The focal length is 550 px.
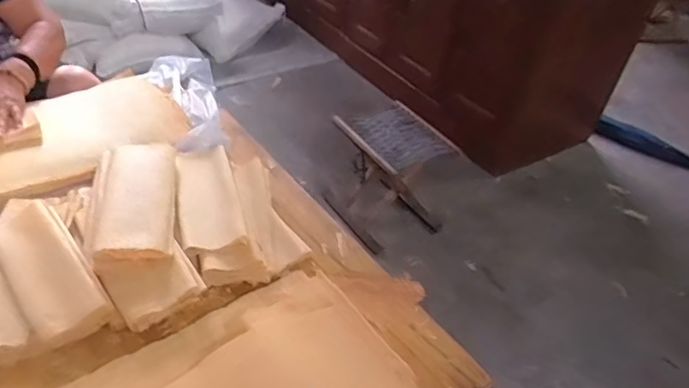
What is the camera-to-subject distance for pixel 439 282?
1566 millimetres

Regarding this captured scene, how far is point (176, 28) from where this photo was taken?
7.495 feet

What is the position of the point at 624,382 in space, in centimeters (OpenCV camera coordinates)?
(67.8, 46.6, 138.9)

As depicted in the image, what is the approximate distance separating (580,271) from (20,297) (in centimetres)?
152.6

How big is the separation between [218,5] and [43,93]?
1368 mm

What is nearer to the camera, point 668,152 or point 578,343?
point 578,343

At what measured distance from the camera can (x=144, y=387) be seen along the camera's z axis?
2.233ft

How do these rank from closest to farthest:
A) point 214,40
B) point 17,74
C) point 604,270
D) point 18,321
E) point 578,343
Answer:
point 18,321 < point 17,74 < point 578,343 < point 604,270 < point 214,40

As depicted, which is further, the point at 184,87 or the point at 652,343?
the point at 652,343

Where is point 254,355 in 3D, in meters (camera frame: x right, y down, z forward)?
(-0.127, 0.225, 0.734)

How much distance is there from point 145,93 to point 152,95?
0.050 feet

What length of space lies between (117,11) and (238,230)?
1.664 metres

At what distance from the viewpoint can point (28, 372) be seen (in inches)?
27.24

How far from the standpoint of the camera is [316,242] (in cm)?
95.9

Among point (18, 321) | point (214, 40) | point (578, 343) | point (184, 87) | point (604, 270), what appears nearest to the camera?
point (18, 321)

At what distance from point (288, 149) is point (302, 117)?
278 mm

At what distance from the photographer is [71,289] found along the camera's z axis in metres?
0.748

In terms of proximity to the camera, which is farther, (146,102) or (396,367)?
(146,102)

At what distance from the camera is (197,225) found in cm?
88.6

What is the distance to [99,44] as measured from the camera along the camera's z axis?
2.144m

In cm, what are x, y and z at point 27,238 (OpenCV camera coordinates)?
(-49.6, 6.9, 80.3)

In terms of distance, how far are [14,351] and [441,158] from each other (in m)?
1.200

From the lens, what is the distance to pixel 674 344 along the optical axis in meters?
1.491
